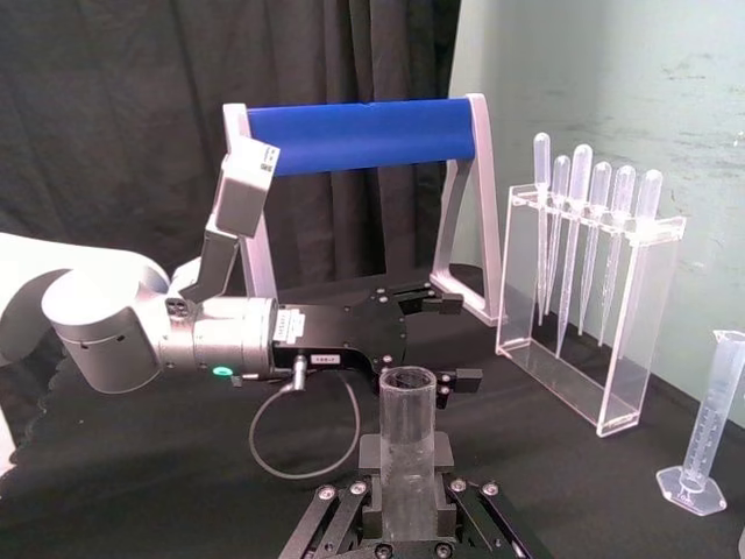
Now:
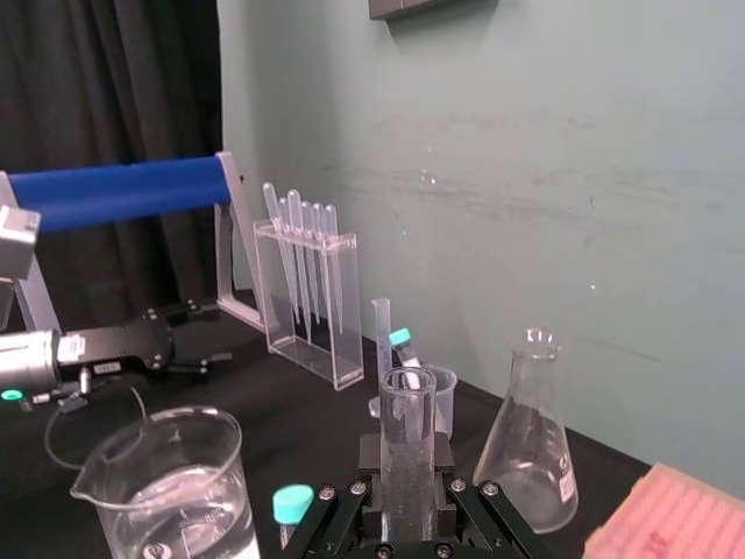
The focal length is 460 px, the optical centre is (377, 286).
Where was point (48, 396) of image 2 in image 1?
[257, 376]
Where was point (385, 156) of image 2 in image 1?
[673, 111]
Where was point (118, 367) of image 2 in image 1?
[337, 360]
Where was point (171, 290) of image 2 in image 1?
[378, 253]
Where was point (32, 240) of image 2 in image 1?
[265, 184]
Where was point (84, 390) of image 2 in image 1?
[298, 385]
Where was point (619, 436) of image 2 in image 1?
out of view
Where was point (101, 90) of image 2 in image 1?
[338, 30]
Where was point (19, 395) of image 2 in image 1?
[229, 372]
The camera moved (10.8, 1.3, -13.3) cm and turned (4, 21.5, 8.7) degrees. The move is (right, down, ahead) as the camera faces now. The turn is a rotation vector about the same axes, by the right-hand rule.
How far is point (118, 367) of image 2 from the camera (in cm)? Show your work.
Match in image 1: (337, 360)
Lens distortion: small
Corrected for the turn = (337, 360) rotated by (-4, -21.5, -8.7) degrees = (163, 424)
Disparity in y = 424 - 367 = 57 px
Pixels from centre = 424 - 286 = 138 px
Depth = (focal length * move down - pixels from centre * move ahead) / disparity = (460 * 1.3 - 138 * (-13.3)) / 57 = (598 - (-1835.4)) / 57 = 2433.4 / 57 = 42.7 cm
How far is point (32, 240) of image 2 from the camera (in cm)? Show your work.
Match in image 1: (265, 184)
Lens distortion: small
Corrected for the turn = (265, 184) rotated by (-4, -21.5, -8.7) degrees = (41, 237)
Disparity in x = 41 - 32 = 9 px, too small to triangulate
Depth by eye: about 33.9 cm
